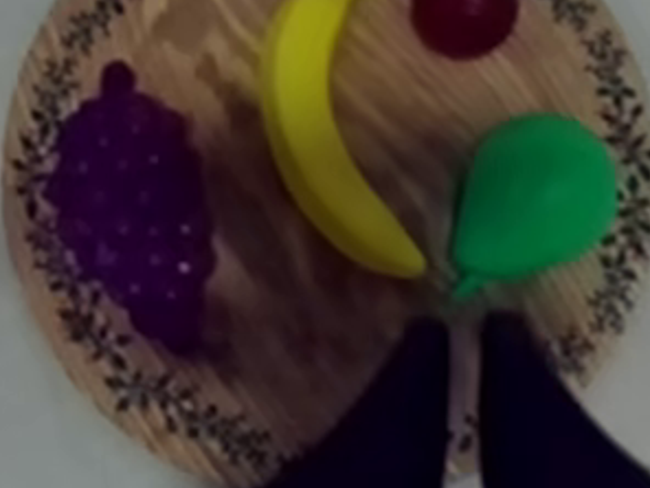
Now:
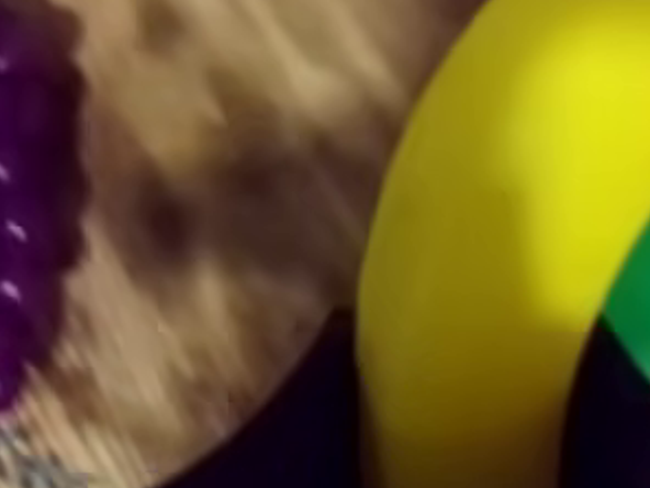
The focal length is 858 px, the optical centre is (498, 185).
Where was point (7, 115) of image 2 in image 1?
[171, 161]
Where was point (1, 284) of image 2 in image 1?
[180, 264]
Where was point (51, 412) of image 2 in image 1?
[206, 373]
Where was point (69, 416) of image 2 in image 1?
[219, 374]
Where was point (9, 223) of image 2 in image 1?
[182, 225]
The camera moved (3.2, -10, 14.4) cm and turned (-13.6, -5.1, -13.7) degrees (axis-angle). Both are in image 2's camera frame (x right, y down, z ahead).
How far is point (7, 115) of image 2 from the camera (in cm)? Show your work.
Same point in image 1: (171, 161)
Lens distortion: too large to triangulate
Estimated depth: about 18.4 cm
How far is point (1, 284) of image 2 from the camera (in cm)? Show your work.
Same point in image 1: (180, 264)
Lens distortion: too large to triangulate
Estimated depth: about 18.7 cm
